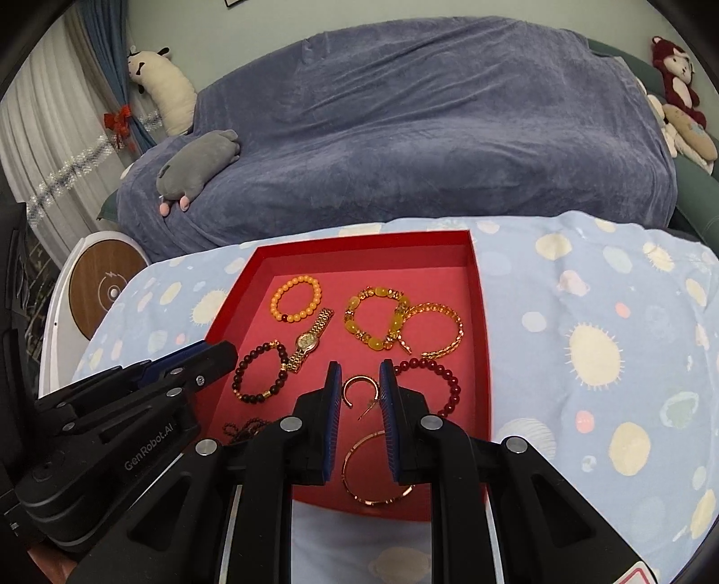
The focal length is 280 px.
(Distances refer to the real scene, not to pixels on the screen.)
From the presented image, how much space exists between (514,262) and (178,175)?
114.5 centimetres

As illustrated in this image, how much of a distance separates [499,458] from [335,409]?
0.058m

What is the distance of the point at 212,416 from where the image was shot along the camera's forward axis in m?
0.229

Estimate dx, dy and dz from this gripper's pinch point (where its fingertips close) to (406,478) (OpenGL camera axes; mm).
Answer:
(12, -13, 63)

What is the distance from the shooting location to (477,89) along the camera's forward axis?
729mm

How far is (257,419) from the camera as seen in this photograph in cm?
21.8

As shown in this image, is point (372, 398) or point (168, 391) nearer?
point (168, 391)

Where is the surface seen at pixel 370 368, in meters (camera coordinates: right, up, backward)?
(0.008, -0.056, -0.233)

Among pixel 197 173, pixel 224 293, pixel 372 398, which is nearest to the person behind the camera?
pixel 372 398

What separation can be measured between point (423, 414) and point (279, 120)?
1.327 metres

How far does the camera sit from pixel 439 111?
788 millimetres

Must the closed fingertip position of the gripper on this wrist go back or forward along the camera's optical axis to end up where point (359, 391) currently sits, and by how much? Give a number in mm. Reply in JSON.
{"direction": "forward", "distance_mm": 92}

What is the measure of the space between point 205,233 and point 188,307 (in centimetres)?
65.6

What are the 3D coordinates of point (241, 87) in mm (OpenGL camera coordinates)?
(-601, 1088, -995)

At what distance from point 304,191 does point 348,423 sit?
71.3cm

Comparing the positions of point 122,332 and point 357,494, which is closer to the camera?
point 357,494

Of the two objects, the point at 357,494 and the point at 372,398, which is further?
the point at 372,398

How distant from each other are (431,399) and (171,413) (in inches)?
7.00

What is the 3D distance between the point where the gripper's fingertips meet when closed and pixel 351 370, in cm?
10.9

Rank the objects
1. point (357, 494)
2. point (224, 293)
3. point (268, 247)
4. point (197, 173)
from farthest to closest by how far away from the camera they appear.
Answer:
point (197, 173) → point (224, 293) → point (268, 247) → point (357, 494)

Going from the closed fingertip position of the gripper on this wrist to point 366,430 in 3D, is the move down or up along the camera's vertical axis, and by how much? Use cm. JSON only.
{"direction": "down", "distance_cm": 6.1}

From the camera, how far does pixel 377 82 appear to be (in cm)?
83.2

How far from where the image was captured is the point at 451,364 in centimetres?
21.5

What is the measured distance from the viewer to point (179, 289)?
1.326 feet

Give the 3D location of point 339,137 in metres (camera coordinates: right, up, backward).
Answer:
(-0.077, 0.588, -0.867)

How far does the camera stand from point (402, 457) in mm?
69

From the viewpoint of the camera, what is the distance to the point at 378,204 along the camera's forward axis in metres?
0.745
